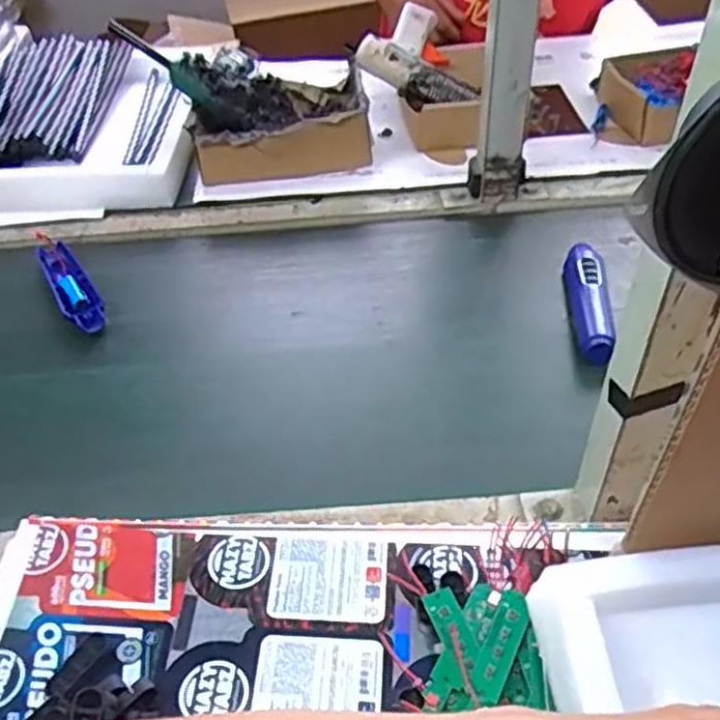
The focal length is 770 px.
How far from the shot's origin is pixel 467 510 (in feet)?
1.858

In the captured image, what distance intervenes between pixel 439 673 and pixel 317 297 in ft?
1.407

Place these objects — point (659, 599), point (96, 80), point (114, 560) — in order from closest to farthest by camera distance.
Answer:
point (659, 599) → point (114, 560) → point (96, 80)

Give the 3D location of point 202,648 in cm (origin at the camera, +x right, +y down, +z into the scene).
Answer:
(-10.2, 18.7, 47.6)

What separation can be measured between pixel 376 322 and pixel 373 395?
0.092m

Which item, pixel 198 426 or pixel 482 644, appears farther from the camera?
pixel 198 426

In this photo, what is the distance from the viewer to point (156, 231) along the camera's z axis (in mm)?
873

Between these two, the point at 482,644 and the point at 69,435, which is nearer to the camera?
the point at 482,644

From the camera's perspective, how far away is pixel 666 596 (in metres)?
0.426

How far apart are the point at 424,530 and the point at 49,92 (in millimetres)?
828

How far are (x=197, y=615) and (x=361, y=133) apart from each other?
60.8 centimetres

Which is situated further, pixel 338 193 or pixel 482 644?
pixel 338 193

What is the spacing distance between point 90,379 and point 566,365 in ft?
1.480

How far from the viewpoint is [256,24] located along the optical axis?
2.264 m

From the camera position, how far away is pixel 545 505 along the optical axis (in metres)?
0.560

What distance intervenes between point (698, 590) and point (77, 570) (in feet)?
1.313

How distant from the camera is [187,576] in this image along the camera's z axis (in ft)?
1.680

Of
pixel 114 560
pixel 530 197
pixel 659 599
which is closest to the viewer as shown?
pixel 659 599

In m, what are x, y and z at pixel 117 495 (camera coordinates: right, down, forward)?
(-0.200, 0.111, 0.614)

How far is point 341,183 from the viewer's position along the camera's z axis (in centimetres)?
91.1

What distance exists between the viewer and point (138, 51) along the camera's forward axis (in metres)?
1.077

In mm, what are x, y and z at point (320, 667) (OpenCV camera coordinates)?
(-25, 194, 467)

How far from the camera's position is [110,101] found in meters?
1.051
